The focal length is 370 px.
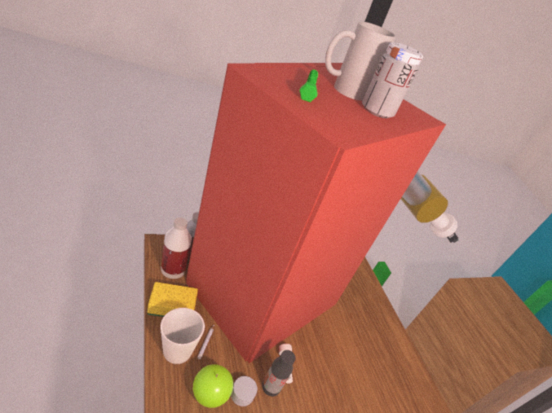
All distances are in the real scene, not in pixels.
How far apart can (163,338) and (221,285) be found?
0.523 feet

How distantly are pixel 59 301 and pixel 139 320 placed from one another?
0.374 m

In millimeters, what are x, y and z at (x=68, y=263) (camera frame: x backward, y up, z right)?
(-1915, -291, -1056)

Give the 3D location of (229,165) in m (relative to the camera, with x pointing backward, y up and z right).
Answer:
(-0.684, 0.074, -0.084)

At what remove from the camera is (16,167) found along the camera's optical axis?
2343 millimetres

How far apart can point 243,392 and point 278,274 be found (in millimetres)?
278

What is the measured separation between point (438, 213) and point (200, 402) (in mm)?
871

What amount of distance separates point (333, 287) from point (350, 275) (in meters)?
0.065

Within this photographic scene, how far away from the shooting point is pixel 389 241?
9.207 ft

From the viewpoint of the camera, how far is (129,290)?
6.199ft

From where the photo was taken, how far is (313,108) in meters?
0.574

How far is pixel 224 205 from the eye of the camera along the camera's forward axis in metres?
0.730

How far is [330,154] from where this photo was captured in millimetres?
508

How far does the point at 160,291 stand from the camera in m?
0.865

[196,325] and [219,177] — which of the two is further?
[196,325]

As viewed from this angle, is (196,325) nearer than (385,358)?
Yes

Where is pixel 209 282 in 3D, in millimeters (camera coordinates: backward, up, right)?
(-859, -175, -153)

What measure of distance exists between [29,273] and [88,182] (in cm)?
76.7

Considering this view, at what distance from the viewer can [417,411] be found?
2.782 feet

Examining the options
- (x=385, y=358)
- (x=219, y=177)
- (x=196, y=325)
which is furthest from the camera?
(x=385, y=358)

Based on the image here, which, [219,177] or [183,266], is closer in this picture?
[219,177]

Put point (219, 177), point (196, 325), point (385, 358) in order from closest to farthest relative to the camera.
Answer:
point (219, 177), point (196, 325), point (385, 358)

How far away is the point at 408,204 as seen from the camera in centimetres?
117.5
